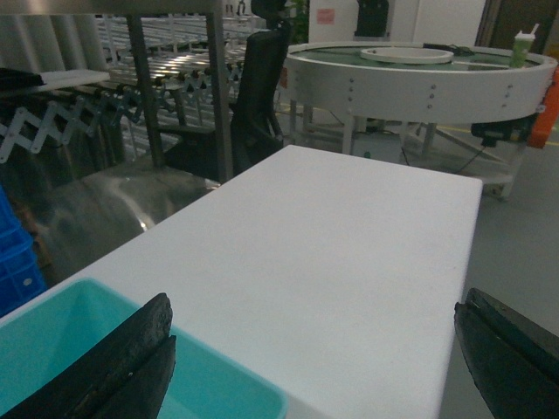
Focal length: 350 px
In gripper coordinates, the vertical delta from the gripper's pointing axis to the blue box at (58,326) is 181 millimetres down.
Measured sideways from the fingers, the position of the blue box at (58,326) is 219 millimetres left.
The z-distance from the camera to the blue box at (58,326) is 324 millimetres.
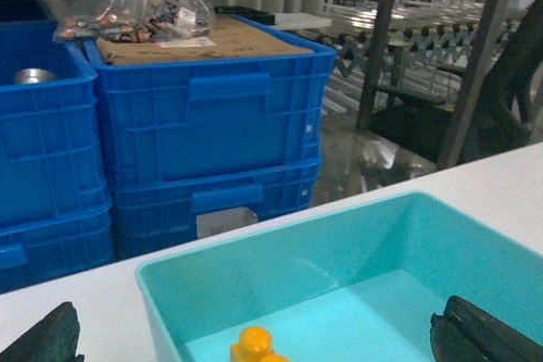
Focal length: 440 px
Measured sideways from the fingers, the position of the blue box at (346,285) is 127 millimetres right.
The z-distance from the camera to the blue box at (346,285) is 476 millimetres.
